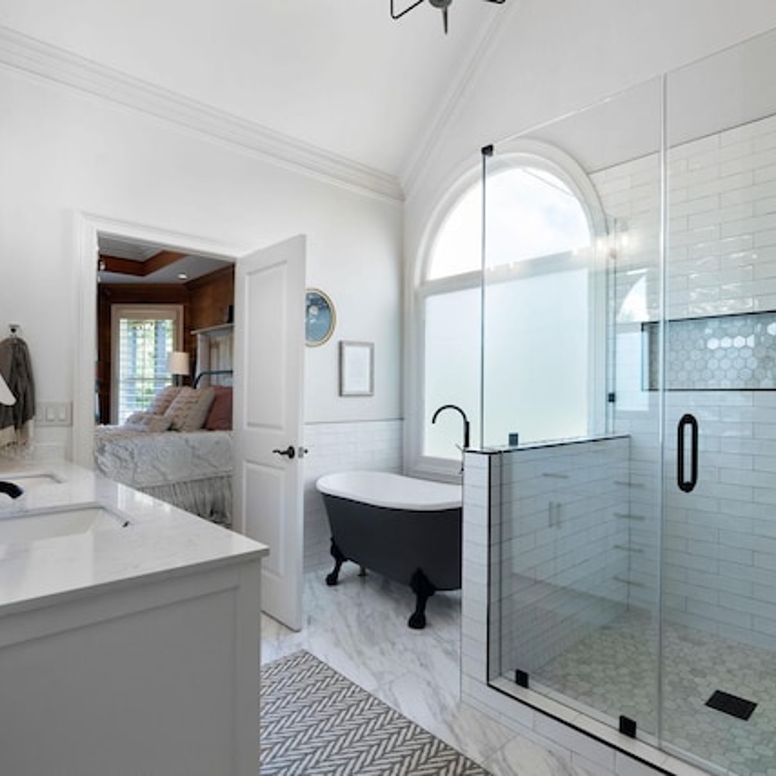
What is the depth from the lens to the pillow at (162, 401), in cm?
545.7
